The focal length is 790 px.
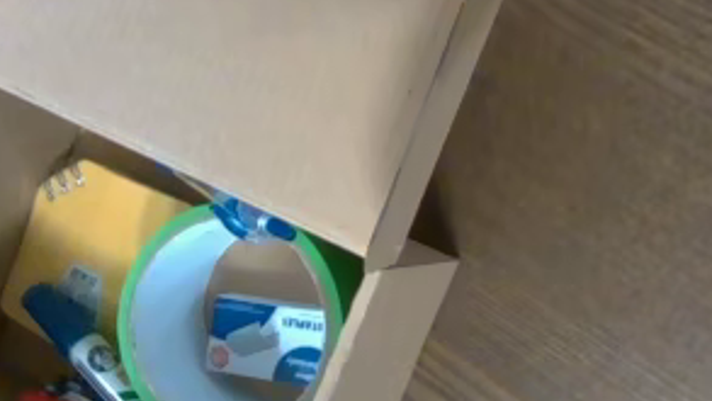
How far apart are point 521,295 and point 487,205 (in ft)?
0.126

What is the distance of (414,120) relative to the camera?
22.4cm

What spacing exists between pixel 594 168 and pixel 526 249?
4.2cm

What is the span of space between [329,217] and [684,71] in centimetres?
15.7

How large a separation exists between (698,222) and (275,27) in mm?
172

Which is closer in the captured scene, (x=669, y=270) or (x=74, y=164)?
(x=669, y=270)

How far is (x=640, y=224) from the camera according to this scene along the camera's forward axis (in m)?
0.295

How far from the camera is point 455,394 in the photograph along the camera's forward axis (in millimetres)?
317

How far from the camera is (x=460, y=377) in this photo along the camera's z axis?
1.040 ft

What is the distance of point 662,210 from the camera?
0.292m

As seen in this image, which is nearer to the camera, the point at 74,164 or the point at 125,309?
the point at 125,309

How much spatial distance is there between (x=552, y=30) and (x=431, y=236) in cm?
9.8

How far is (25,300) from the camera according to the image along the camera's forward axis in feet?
1.171

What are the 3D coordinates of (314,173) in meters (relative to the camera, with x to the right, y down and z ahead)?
(-0.011, -0.008, 0.234)

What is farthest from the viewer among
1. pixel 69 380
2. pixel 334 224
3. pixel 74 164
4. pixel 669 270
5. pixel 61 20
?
pixel 74 164

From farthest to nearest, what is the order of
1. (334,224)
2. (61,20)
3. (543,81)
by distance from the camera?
(543,81), (61,20), (334,224)

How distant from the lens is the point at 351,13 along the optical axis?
231 millimetres

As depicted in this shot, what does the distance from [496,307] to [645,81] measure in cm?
10.7

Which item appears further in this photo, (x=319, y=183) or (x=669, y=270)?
(x=669, y=270)

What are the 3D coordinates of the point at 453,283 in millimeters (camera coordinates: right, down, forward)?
(41, 34, 320)

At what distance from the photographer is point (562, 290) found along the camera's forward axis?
11.98 inches

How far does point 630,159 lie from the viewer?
0.297m

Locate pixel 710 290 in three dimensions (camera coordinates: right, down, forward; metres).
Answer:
(0.134, 0.034, 0.285)
